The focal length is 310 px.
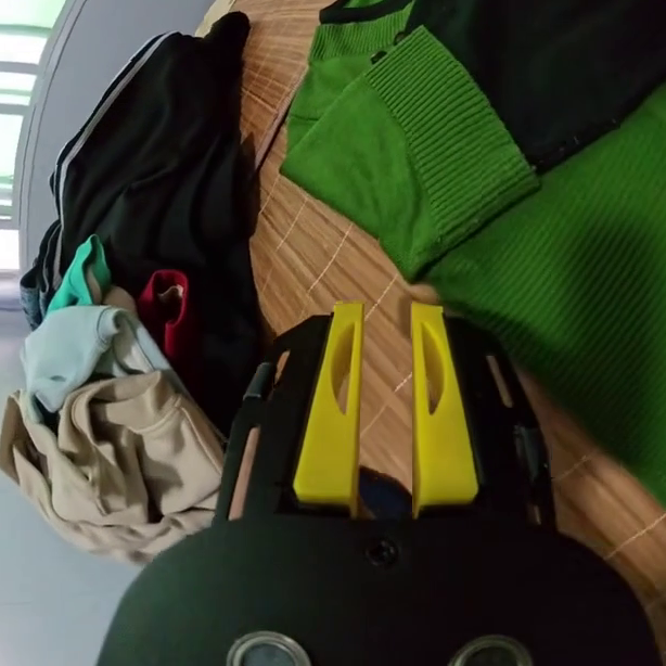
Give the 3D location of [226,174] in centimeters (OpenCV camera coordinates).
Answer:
(-12.0, -16.7, 29.5)

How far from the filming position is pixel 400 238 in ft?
0.589

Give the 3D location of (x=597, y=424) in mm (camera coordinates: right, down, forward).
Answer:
(134, 51, 116)

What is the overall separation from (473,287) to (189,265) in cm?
28.5

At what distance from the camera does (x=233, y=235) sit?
31.0cm

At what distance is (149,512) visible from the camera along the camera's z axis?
0.952ft

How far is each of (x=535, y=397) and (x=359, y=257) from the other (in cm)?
15.6

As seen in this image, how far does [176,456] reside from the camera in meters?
0.256

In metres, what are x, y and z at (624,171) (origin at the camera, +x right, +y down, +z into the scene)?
(0.145, -0.081, 0.094)

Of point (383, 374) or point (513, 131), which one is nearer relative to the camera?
point (513, 131)

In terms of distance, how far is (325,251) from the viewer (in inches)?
9.90

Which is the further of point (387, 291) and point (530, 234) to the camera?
point (387, 291)

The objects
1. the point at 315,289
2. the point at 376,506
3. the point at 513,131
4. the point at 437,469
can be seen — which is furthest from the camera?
the point at 315,289

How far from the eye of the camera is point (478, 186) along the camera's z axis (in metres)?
0.144

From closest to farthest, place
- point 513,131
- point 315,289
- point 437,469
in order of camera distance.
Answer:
point 437,469, point 513,131, point 315,289

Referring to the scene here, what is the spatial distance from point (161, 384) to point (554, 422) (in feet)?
0.934

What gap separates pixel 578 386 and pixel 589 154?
0.413ft

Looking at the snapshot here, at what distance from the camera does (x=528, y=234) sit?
13.8cm

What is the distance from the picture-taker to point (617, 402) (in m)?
0.108

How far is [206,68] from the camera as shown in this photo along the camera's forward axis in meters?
0.323

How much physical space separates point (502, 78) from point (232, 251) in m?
0.301

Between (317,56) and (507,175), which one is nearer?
(507,175)

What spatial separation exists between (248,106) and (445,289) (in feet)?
1.219
